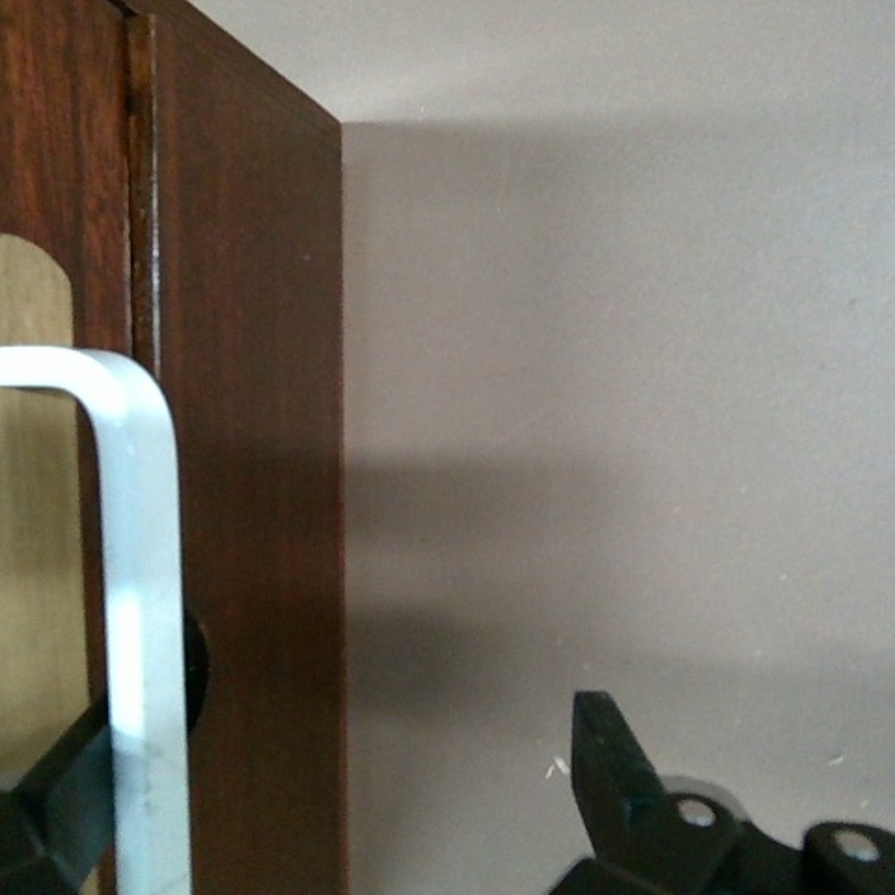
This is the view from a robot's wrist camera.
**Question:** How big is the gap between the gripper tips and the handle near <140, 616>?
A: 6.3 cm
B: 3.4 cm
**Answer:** A: 6.3 cm

